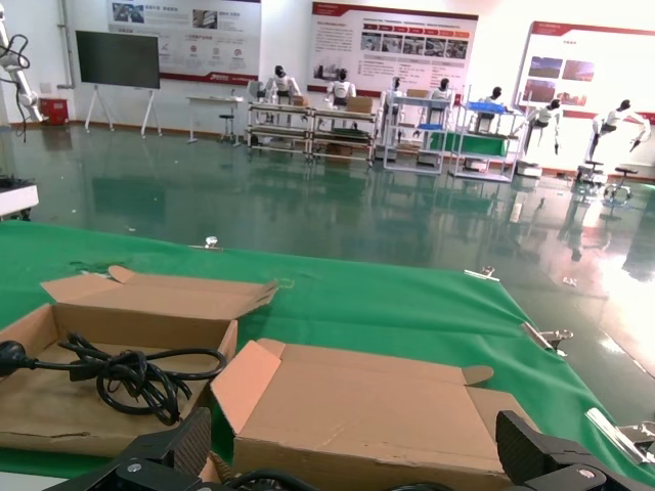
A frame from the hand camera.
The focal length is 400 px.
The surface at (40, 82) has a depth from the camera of 19 feet.
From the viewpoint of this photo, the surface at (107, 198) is 12 feet away.
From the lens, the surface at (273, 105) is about 18 feet away.
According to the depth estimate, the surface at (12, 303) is 2 feet from the camera.
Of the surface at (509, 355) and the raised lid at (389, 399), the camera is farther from the surface at (509, 355).
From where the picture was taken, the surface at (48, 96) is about 19 feet away.
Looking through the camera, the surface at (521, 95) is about 19 feet away.
